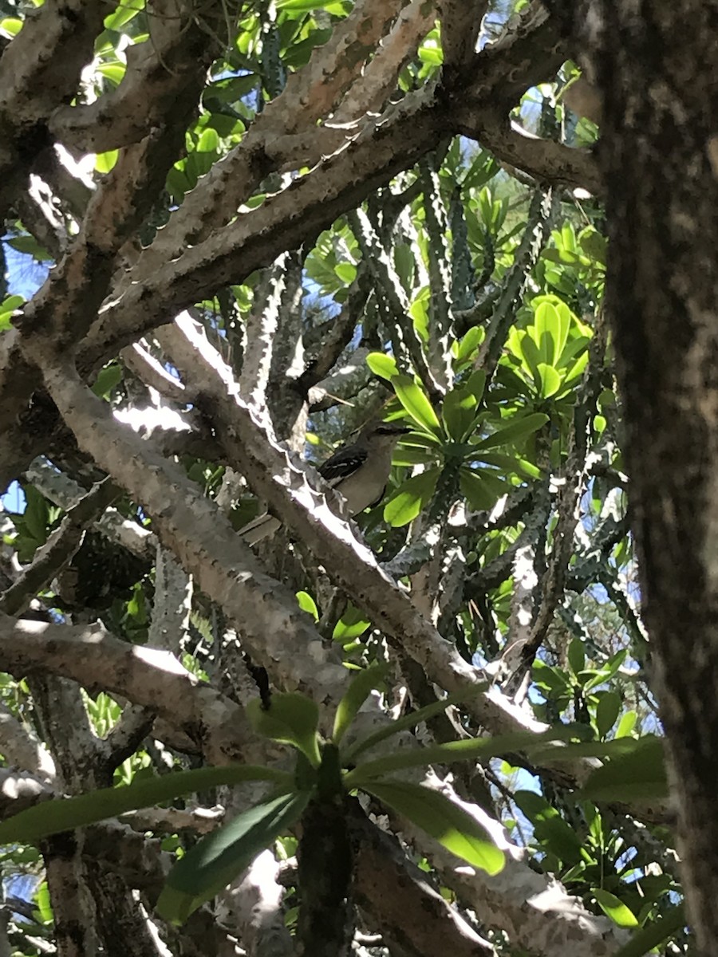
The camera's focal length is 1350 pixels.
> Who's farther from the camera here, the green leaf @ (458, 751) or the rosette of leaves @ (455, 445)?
The rosette of leaves is the more distant one.
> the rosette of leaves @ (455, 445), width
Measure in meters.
I'd say 0.213 m.
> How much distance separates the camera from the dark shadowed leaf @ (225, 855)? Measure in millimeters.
The camera is 694 mm from the dark shadowed leaf @ (225, 855).
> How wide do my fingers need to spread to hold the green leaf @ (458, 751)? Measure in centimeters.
3.0 cm or so.
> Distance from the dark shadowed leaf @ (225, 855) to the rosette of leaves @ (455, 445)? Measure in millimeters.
roughly 834 mm
